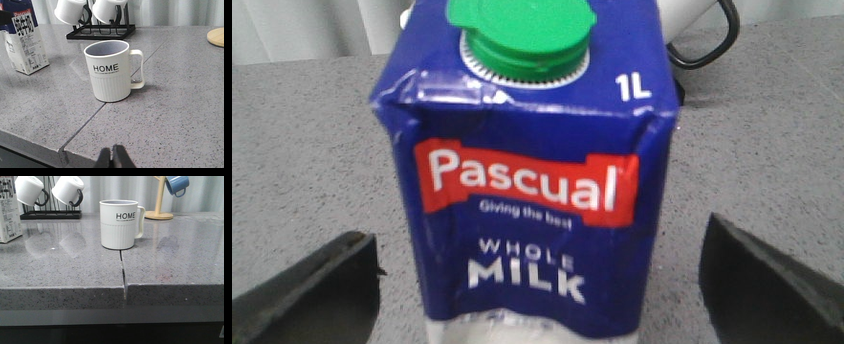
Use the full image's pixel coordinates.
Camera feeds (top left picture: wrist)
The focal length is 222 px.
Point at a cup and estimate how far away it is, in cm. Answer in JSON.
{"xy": [108, 72], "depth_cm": 38.4}
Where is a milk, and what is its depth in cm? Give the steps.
Location: (24, 43)
Opposite edges: (4, 39), (38, 28)
Size in pixels = √((38 − 4)² + (39 − 28)²) = 36 px
Physical size ≈ 8.5 cm
Distance from the camera = focal length × physical size ÷ size in pixels = 222 × 8.5 ÷ 36 = 52.4 cm
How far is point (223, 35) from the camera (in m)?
0.60
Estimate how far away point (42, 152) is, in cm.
36.6
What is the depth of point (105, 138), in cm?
34.6
